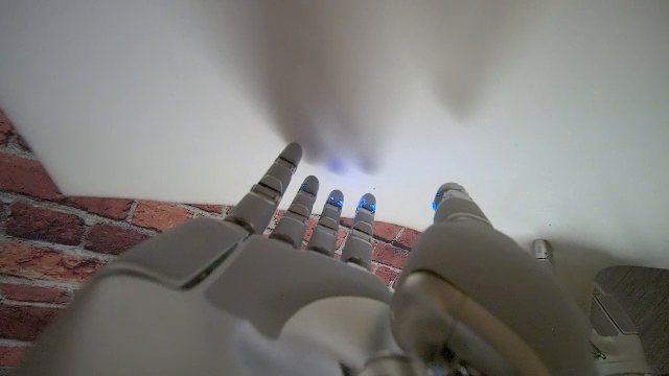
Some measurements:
Prompt: what is distance of the spot at (118, 239) to the camera
Use m. Number only.
Response: 0.428

Prompt: From the camera, how far is the spot at (63, 268)? Use m. Number only.
Response: 0.418

Prompt: Are the camera and the spot at (65, 271) separated by more than 0.8 metres?
Response: No

Prompt: What distance is there between the spot at (107, 256) and the spot at (97, 258)? Use m. Number only.
Response: 0.015

Prompt: From the camera, how far is the spot at (377, 249)? Use m. Number only.
Response: 0.647

Prompt: Please tell me the depth of the spot at (107, 256) as seen from the camera. Use m. Number only.
Response: 0.432

Prompt: How far apart, point to point, are the spot at (65, 271) and the spot at (118, 239)? Use m. Number only.
Response: 0.103

Prompt: What's the distance from my viewpoint to the spot at (97, 258)? Use m. Number only.
Response: 0.429

